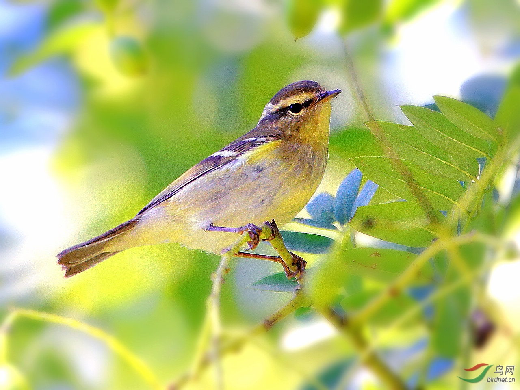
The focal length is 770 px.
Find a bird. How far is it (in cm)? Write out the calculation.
Position in the image: (231, 184)
Endpoints: (65, 276), (339, 92)
Span in the image = √((339 − 65)² + (276 − 92)²) = 330 px
True span ≈ 10.0 cm
Depth = focal length × true span ÷ span in the image = 770 × 10.0 ÷ 330 = 23.3 cm
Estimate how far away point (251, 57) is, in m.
0.26
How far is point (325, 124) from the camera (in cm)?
24.0
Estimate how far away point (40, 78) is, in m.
0.28
